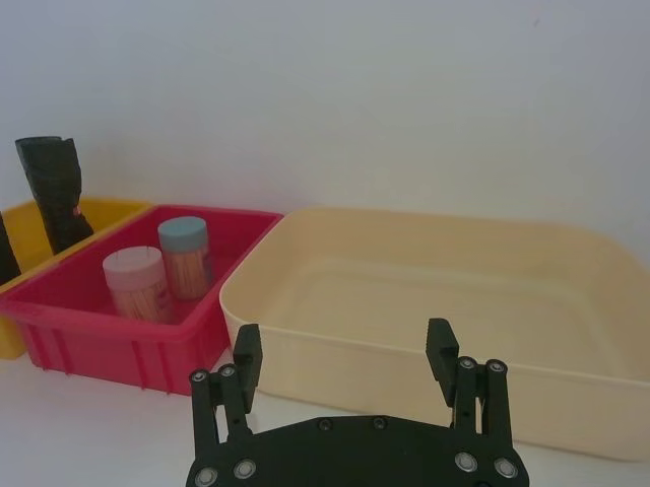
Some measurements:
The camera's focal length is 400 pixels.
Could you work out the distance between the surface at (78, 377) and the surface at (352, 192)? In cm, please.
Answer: around 34.3 centimetres
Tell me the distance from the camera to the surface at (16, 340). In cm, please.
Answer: around 37.0 centimetres
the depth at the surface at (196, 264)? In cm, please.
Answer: around 42.5 centimetres
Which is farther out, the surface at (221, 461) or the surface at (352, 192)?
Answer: the surface at (352, 192)
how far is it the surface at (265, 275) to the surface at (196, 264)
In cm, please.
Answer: around 7.6 centimetres
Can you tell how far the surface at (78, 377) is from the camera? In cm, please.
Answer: around 35.5 centimetres
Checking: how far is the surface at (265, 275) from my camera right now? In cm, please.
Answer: around 41.6 centimetres
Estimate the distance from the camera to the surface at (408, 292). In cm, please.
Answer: around 46.5 centimetres
